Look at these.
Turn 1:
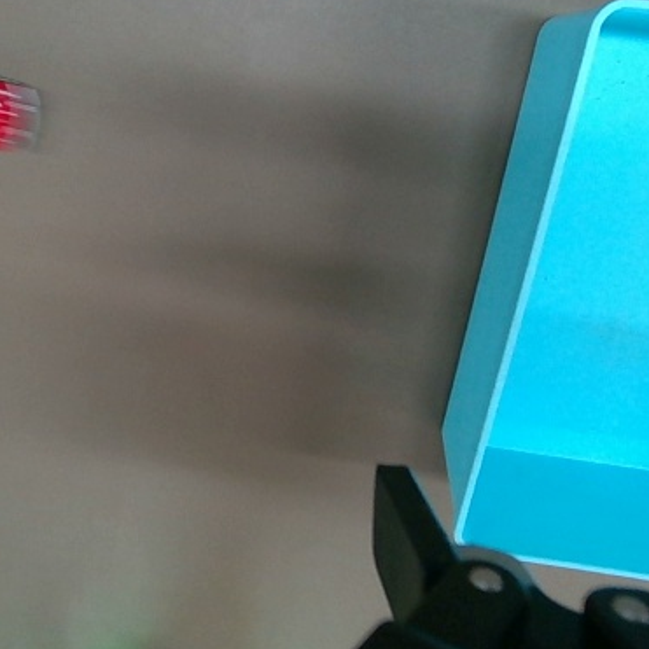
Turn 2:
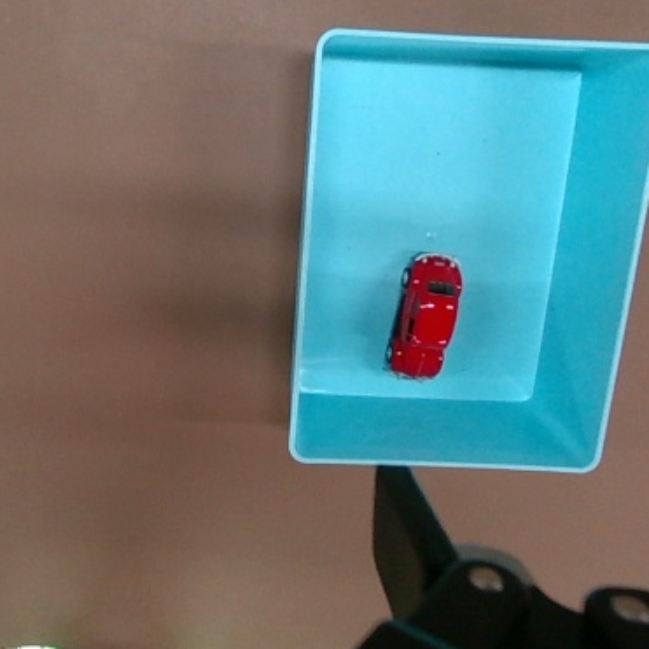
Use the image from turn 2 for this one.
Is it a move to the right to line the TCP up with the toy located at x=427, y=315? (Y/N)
Y.
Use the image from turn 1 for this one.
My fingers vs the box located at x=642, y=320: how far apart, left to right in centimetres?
Right: 29.5 cm.
